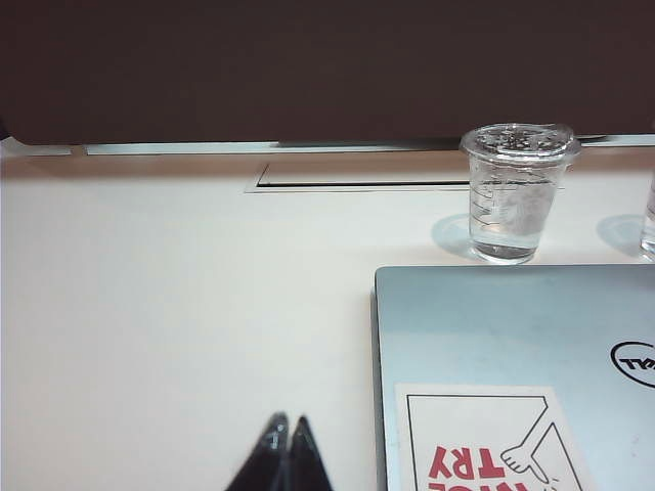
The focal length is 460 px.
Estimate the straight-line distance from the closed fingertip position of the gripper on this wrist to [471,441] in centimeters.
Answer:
18.3

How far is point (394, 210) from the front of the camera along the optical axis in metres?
0.533

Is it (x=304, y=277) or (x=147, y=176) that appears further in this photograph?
(x=147, y=176)

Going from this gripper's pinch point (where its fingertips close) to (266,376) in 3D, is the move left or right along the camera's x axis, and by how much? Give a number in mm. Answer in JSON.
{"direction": "left", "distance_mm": 38}

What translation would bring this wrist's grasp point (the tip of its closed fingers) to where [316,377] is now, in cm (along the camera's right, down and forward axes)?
(-0.4, 5.0, 21.7)

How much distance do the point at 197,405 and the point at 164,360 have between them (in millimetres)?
54

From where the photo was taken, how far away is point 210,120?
70.5 cm

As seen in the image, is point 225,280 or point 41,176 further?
point 41,176

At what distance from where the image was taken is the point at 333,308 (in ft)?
1.237

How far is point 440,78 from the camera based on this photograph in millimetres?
649

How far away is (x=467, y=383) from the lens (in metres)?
0.281

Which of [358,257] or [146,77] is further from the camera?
[146,77]

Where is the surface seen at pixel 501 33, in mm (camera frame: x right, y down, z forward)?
(218, -281, 615)

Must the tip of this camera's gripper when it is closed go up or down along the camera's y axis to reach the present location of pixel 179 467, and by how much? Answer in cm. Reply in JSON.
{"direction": "down", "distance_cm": 8.4}

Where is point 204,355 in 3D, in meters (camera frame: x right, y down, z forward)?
(-0.095, 0.078, 0.335)

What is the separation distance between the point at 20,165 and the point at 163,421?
24.90 inches

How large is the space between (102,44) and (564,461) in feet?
2.392

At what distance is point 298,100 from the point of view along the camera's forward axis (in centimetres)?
67.9

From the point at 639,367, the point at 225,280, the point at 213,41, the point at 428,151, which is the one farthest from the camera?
the point at 428,151

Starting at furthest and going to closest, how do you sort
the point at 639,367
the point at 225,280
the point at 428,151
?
the point at 428,151, the point at 225,280, the point at 639,367

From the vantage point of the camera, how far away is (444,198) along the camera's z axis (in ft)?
1.824

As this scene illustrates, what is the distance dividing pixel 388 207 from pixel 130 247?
28.3 cm

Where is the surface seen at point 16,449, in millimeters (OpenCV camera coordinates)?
(-187, 119, 272)

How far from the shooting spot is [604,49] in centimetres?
61.6

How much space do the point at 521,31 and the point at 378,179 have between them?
0.269 meters

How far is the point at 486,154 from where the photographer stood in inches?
14.75

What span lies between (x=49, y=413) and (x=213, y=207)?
1.015ft
